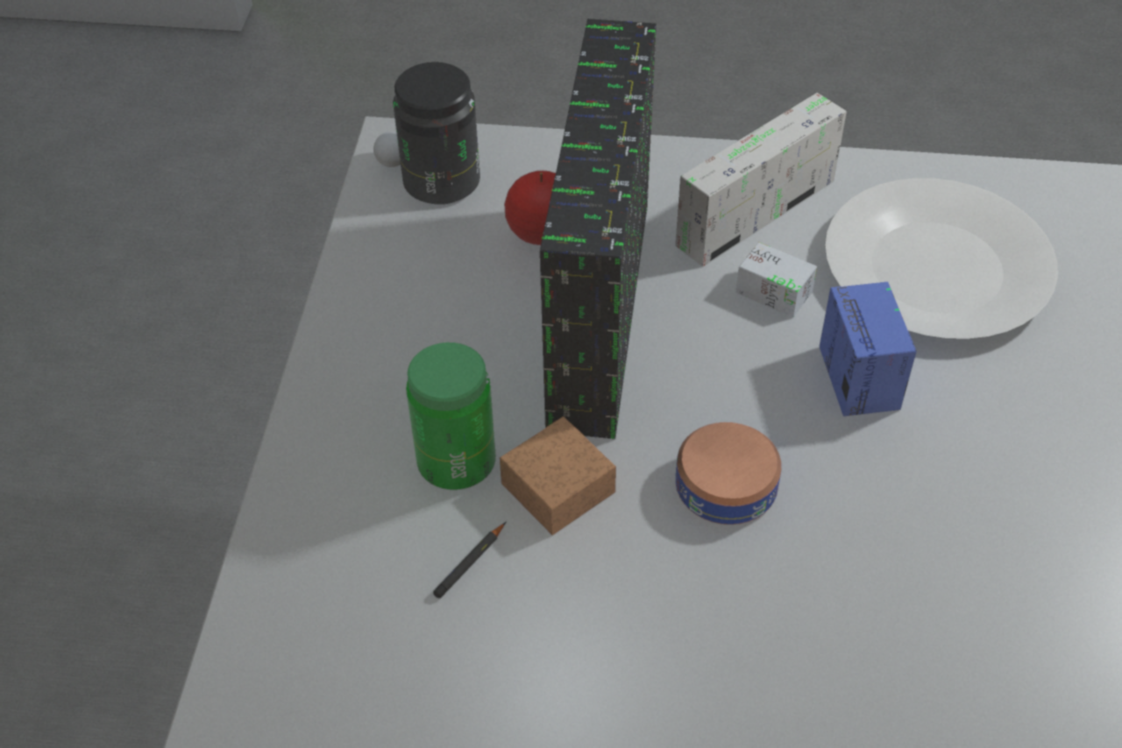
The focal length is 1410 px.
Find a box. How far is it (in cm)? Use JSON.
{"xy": [597, 227], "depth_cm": 105.5}
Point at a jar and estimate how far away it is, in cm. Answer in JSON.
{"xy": [436, 132], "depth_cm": 131.8}
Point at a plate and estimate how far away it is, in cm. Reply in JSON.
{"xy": [945, 256], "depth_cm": 133.4}
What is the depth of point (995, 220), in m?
1.353
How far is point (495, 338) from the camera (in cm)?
127.7
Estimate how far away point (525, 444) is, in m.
1.149
